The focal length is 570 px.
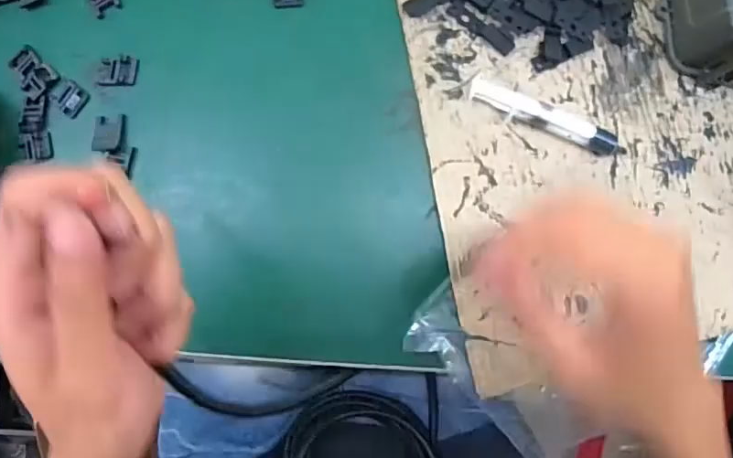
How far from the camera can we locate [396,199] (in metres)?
0.362

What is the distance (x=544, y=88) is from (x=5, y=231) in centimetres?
33.6

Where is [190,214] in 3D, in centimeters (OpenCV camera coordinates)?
(-11.4, -1.1, 35.6)

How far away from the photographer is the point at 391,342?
1.167 feet

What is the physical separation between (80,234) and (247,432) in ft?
1.197

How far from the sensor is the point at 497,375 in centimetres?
34.1

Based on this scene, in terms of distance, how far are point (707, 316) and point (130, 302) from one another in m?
0.384

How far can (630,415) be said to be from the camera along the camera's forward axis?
0.217 m

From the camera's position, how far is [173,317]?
0.207 metres

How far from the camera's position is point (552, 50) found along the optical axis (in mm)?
370

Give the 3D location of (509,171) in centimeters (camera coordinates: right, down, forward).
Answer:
(9.4, -3.9, 36.4)

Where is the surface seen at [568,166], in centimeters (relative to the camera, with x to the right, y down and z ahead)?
(13.8, -4.5, 36.8)

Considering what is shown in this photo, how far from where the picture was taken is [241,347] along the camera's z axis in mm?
347

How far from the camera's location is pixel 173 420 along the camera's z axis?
49.3cm

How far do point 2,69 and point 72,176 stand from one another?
0.947 feet

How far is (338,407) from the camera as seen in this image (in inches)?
18.11

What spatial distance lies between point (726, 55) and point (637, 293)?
24.8 cm
